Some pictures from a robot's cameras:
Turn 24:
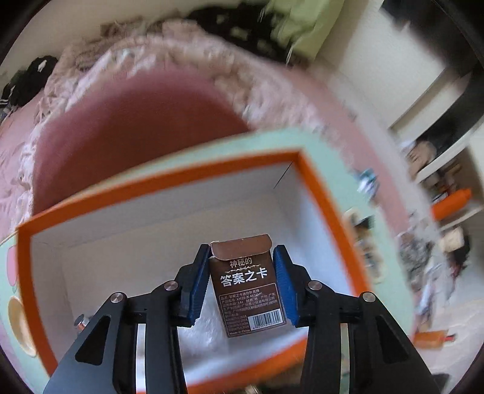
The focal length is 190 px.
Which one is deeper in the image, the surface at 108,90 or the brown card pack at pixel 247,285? The surface at 108,90, it's more distant.
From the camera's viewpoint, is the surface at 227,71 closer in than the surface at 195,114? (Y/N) N.
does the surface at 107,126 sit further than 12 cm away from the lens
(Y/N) Y.
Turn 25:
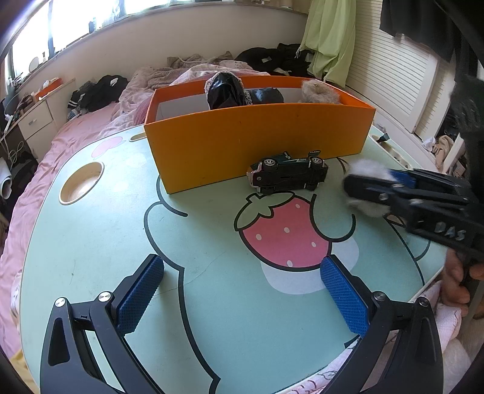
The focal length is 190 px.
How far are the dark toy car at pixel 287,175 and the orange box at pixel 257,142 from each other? The distance is about 3.6 cm.
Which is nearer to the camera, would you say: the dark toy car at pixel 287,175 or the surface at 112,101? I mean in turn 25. The dark toy car at pixel 287,175, it seems.
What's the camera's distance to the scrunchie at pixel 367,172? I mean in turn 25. The camera is 12.3 cm from the scrunchie at pixel 367,172.
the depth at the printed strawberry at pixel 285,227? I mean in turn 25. I'd say 13.7 cm.
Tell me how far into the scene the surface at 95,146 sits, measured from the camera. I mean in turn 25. Roughly 22.9 cm.
